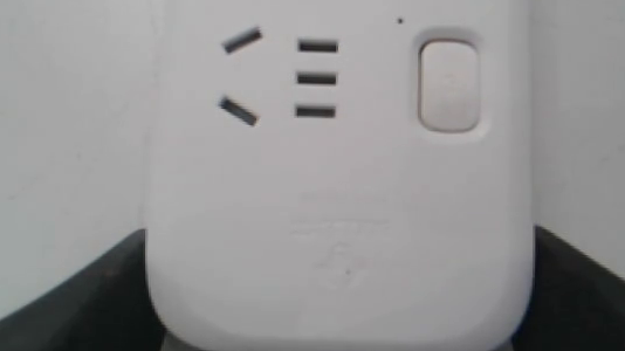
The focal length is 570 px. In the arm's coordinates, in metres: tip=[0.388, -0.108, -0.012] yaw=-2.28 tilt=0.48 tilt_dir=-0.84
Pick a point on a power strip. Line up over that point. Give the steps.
Power strip: pixel (336, 188)
Where the gripper would land: (341, 292)
Error right in the image ≈ -0.002 m
Error up in the image ≈ 0.021 m
Image right, in the arm's axes = (cos(yaw), sin(yaw)) = (cos(-2.28), sin(-2.28)) = (-0.651, -0.759)
Image up, in the arm's axes = (-sin(yaw), cos(yaw)) = (0.759, -0.651)
Move = error right × image right + error up × image up = -0.002 × (-0.651, -0.759) + 0.021 × (0.759, -0.651) = (0.017, -0.012) m
Goal = tip + move = (0.388, -0.108) + (0.017, -0.012) = (0.405, -0.120) m
Length of the move = √(0.017² + (-0.012)²) = 0.021 m
Lined up to begin with (within 0.02 m)? 0.021 ≥ 0.02, so no
